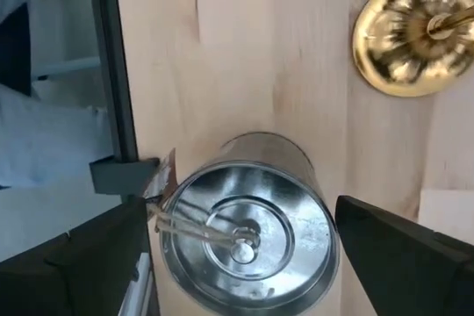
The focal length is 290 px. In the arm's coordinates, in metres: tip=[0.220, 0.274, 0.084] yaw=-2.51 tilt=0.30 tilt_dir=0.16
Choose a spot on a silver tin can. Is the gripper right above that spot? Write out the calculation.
Silver tin can: at (240, 233)
Going straight down, the gripper lands at: (245, 205)
Error right in the image ≈ -0.002 m
Error up in the image ≈ -0.011 m
Image right, in the arm's axes = (cos(yaw), sin(yaw)) = (cos(-2.51), sin(-2.51)) = (-0.807, -0.590)
Image up, in the arm's axes = (-sin(yaw), cos(yaw)) = (0.590, -0.807)
Move = error right · image right + error up · image up = -0.002 · (-0.807, -0.590) + (-0.011) · (0.590, -0.807) = (-0.005, 0.010) m
Goal = tip + move = (0.220, 0.274) + (-0.005, 0.010) = (0.215, 0.284) m
Length of the move = √((-0.005)² + 0.010²) = 0.011 m
Lined up (within 0.02 m)? 0.011 < 0.02, so yes
